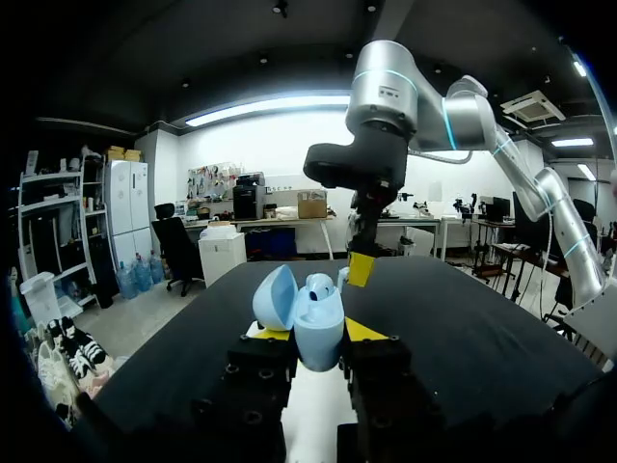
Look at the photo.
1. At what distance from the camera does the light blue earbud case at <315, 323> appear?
0.3ft
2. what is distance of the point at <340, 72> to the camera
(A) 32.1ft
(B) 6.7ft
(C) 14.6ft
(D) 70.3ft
(B)
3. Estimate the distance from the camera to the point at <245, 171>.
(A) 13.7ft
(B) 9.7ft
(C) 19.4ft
(B)
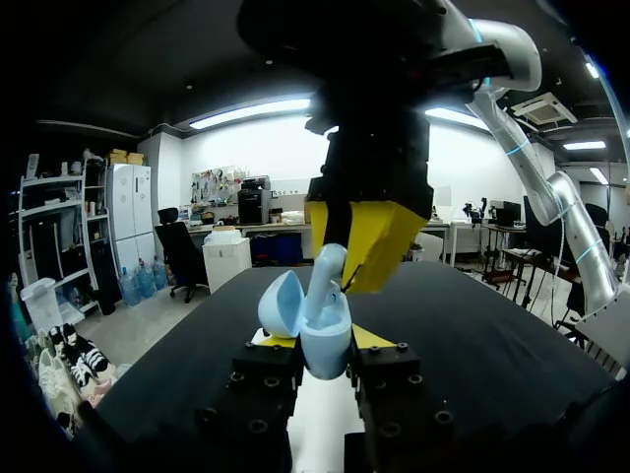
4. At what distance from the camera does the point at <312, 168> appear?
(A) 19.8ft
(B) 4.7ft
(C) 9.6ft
(C)
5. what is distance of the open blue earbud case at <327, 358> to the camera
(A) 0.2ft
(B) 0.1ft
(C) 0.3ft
(C)
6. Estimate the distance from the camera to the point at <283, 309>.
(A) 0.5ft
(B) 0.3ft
(B)
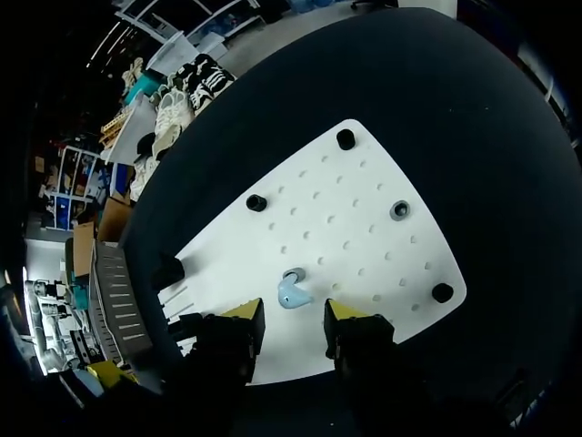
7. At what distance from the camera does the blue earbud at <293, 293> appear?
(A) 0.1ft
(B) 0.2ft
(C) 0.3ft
(C)
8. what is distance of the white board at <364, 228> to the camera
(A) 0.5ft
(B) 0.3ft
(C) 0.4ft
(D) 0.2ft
(C)
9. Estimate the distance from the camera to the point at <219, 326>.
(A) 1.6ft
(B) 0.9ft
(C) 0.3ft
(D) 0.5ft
(C)
